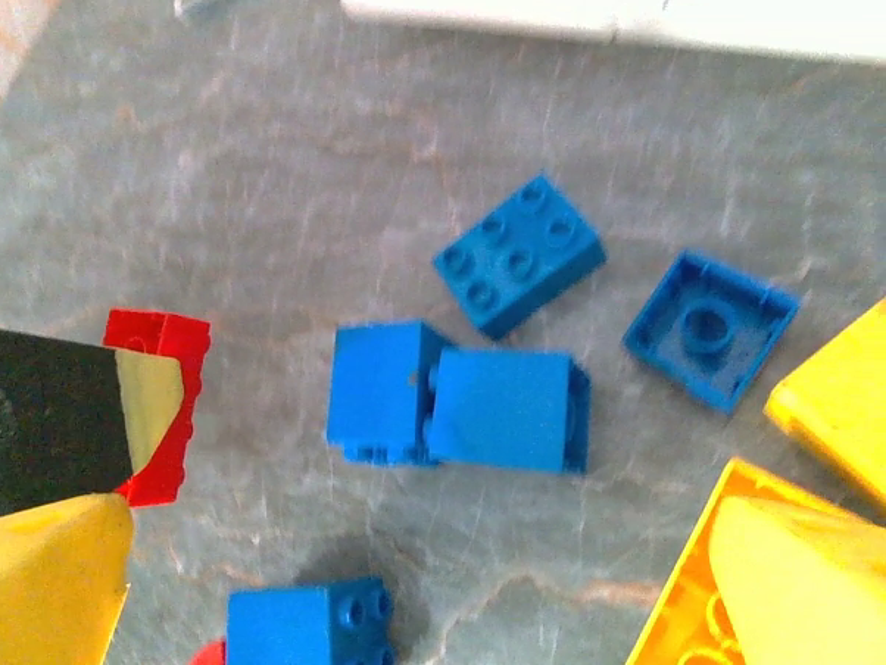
Prompt: Assess: does a 0.017 m forward motion of the gripper leave the fingertips short of the blue lego @ column 328, row 624? Answer in JSON.
Response: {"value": true}

Prompt: On screen, must the small blue plastic brick @ column 711, row 322 move down or up to reach the blue lego @ column 328, row 624? Answer in JSON.
Response: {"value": "down"}

Prompt: The blue lego @ column 328, row 624 is the target. Which way does the small blue plastic brick @ column 711, row 322 have to move in the image to reach it, right or left? Answer in JSON.
Response: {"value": "left"}

